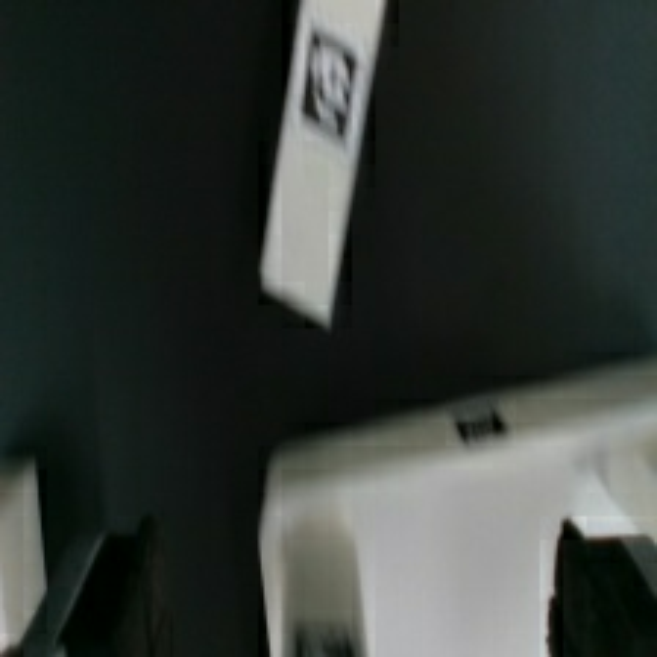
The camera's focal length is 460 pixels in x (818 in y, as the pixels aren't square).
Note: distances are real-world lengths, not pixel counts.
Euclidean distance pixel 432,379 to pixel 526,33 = 104 millimeters.
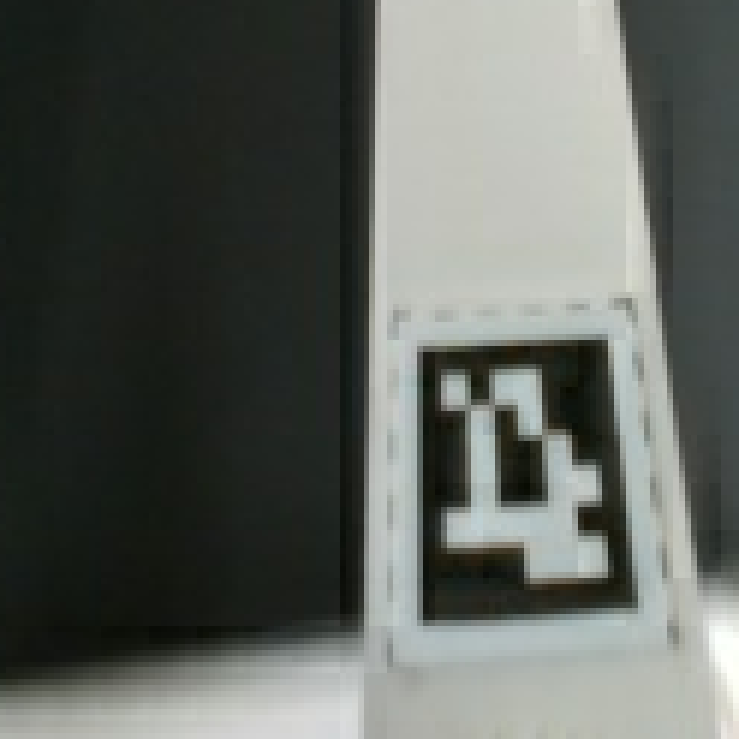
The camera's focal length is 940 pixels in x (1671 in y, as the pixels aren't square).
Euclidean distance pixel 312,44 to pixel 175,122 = 36 millimeters.
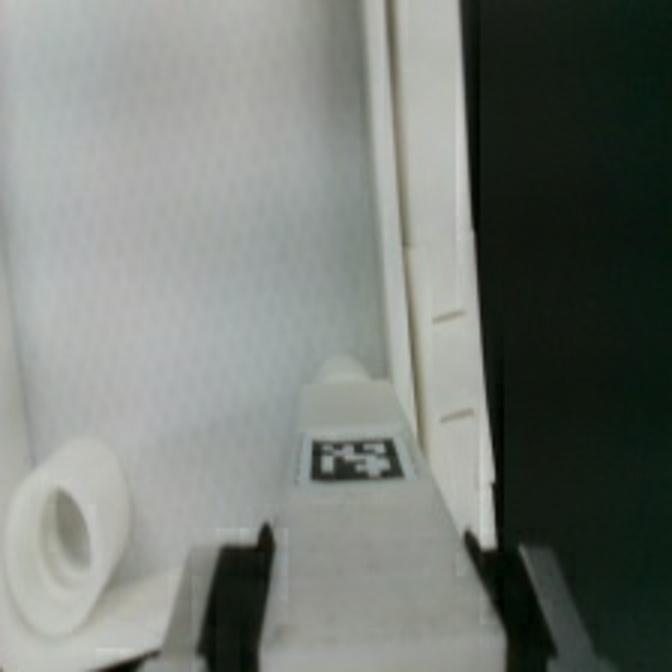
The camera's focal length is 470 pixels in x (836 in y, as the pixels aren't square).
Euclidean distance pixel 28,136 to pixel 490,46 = 175 millimeters.
